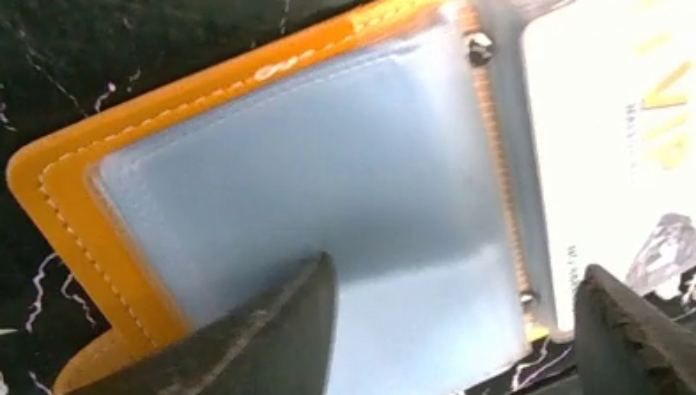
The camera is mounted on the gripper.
**Question:** Say which is nearer to the lens: the spot at (22, 231) or the spot at (634, 323). Use a full sentence.
**Answer:** Of the spot at (22, 231) and the spot at (634, 323), the shallower in depth is the spot at (634, 323).

**Question:** Pick the farther one: the spot at (351, 38) or the spot at (581, 162). Use a full sentence.
**Answer:** In this photo, of the spot at (351, 38) and the spot at (581, 162), the more distant one is the spot at (581, 162).

**Question:** Any idea how far the spot at (634, 323) is from the spot at (351, 38) in mm? Use a full sentence.
**Answer:** The spot at (351, 38) lies at a distance from the spot at (634, 323) of about 65 mm.

**Question:** Is the spot at (371, 135) less than 300 mm out from the lens?
**Answer:** Yes.

**Question:** Tell which is farther away: the spot at (551, 394) or the spot at (675, 385). Use a full sentence.
**Answer:** Between the spot at (551, 394) and the spot at (675, 385), the greater distance from the camera belongs to the spot at (551, 394).

